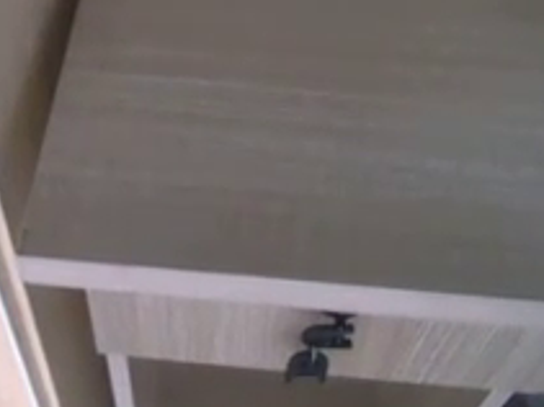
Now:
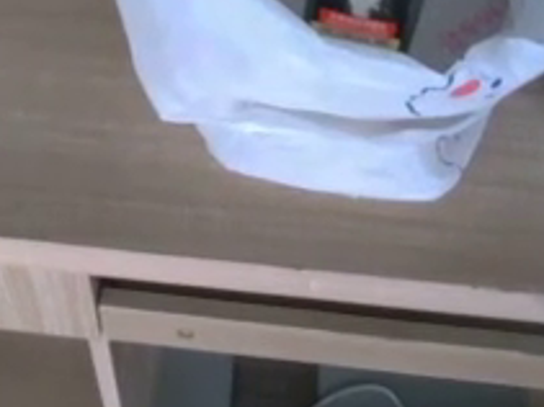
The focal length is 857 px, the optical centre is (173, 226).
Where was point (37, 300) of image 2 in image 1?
[508, 357]
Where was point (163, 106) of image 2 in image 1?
out of view
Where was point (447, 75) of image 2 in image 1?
out of view
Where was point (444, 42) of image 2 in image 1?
out of view
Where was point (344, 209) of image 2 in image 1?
out of view
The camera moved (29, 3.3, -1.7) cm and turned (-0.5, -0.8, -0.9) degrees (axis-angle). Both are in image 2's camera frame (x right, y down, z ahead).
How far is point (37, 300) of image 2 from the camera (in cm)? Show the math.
Match in image 1: (508, 357)
Lens distortion: small
With the camera's turn undone = (508, 357) rotated by (0.5, 0.8, 0.9) degrees = (519, 355)
Parallax in x = 519 − 37 = 482 px
Pixels from centre = 519 − 173 = 346 px
Depth = (focal length × move right − pixels from centre × move ahead) ÷ parallax = (857 × 29 − 346 × (-1.7)) ÷ 482 = (24853 − (-588.2)) ÷ 482 = 25441.2 ÷ 482 = 52.8 cm
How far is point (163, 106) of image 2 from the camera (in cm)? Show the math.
Match in image 1: out of view, so can't triangulate
Depth by eye ≈ 42.5 cm
